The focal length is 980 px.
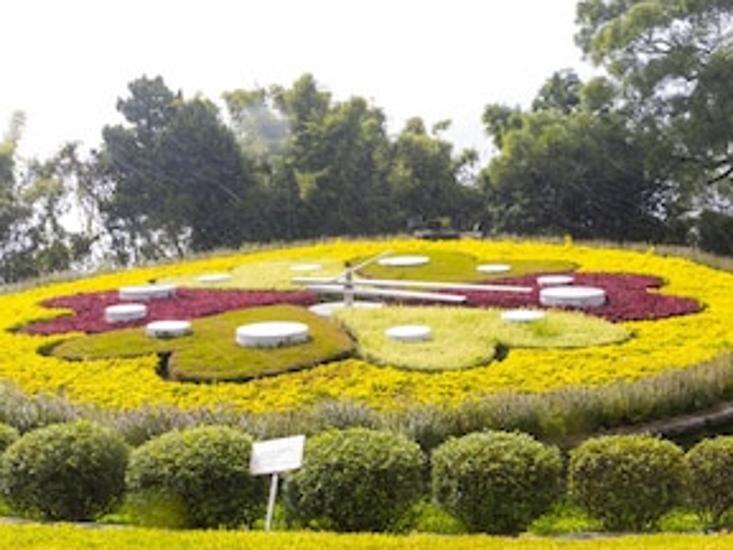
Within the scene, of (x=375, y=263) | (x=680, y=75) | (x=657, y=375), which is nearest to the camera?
(x=657, y=375)

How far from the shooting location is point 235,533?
255 inches

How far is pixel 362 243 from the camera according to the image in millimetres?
21977

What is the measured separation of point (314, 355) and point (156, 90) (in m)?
19.5

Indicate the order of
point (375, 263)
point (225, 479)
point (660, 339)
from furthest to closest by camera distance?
point (375, 263), point (660, 339), point (225, 479)

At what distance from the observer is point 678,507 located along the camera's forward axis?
8255mm

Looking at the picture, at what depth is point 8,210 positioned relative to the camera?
2728 cm

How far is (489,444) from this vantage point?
7622 millimetres

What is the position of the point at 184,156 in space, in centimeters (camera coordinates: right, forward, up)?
(-529, 2821, 345)

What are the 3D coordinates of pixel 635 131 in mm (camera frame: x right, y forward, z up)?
(7469, 27311, 4015)

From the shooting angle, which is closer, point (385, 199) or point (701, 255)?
point (701, 255)

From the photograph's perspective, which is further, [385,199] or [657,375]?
[385,199]

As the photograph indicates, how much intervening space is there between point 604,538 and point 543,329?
5.67 m

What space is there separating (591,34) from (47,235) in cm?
1741

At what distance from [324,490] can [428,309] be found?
274 inches

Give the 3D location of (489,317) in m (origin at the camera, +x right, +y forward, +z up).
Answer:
(1.67, 13.28, -0.56)

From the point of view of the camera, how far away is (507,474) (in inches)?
290

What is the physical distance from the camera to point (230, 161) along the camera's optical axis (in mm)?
28542

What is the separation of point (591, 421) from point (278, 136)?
74.5ft

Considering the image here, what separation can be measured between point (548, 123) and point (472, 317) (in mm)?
16498

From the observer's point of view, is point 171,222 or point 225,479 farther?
point 171,222

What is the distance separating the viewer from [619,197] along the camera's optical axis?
92.7 ft

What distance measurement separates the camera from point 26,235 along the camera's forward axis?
2839 centimetres
